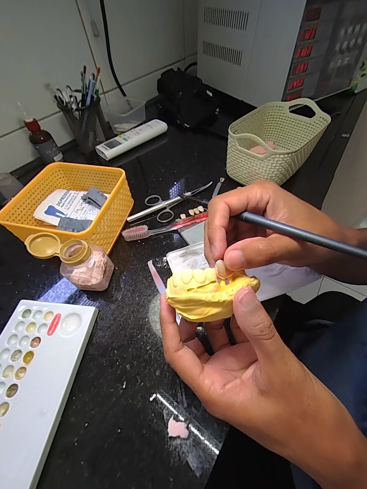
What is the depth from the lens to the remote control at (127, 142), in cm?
44.7
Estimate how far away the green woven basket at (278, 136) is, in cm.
34.6
